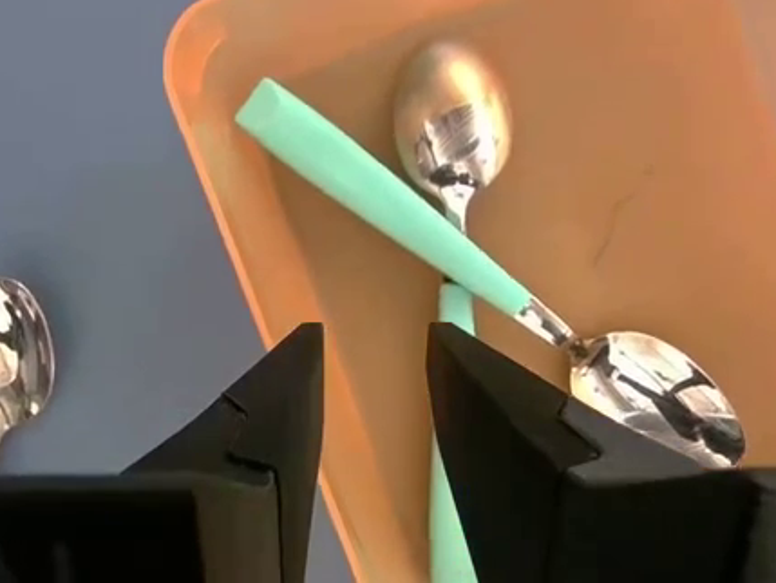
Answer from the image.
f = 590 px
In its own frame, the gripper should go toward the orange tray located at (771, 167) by 0.138 m to the right and 0.015 m up.
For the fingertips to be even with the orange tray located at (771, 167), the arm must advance 0.102 m.
